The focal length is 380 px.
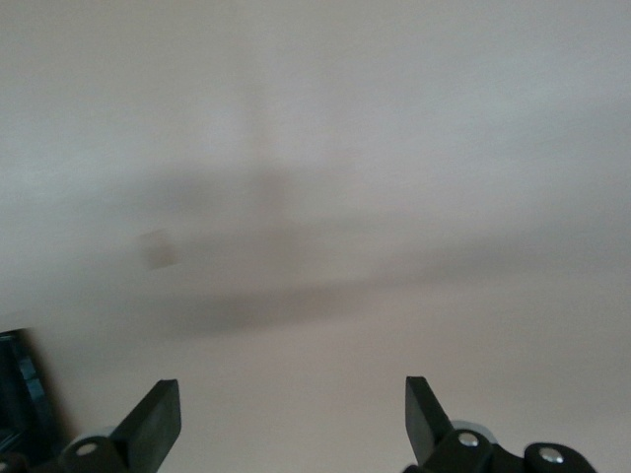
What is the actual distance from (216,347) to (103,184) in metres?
0.16

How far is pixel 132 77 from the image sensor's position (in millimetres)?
269

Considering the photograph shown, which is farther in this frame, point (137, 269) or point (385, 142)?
point (137, 269)

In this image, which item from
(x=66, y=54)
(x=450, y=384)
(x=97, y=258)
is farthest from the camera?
(x=450, y=384)

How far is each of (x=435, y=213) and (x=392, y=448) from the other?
0.21 meters

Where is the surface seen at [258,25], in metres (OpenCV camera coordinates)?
(-0.041, -0.149, 0.262)

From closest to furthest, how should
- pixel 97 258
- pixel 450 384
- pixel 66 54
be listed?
pixel 66 54, pixel 97 258, pixel 450 384

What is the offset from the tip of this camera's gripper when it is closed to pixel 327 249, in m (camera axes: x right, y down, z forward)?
(0.018, -0.055, 0.135)

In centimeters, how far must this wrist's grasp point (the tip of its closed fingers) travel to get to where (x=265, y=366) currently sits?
16.8

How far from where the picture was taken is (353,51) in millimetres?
266

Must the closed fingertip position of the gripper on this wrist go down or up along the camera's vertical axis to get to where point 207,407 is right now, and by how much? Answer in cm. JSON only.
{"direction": "down", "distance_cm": 8.3}

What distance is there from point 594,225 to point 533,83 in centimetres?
12.0

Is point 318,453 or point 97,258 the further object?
point 318,453

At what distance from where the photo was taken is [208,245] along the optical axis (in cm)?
29.8

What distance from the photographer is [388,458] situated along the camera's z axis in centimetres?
34.4

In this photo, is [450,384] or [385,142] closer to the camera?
[385,142]

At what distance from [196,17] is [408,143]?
172mm

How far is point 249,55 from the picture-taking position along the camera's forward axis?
266 millimetres

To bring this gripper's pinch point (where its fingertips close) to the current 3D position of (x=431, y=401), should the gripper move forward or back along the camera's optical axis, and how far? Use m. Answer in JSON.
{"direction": "back", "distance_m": 0.038}

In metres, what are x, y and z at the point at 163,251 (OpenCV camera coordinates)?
(-0.122, 0.009, 0.299)

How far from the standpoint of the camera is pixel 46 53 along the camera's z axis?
0.27 meters

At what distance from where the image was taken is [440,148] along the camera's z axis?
0.28 metres

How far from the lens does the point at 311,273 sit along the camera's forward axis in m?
0.30

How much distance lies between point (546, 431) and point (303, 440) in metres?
0.22

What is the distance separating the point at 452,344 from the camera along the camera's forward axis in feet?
1.04

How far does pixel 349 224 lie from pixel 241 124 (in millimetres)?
109

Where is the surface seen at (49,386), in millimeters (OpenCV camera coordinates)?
(-232, 126, 327)
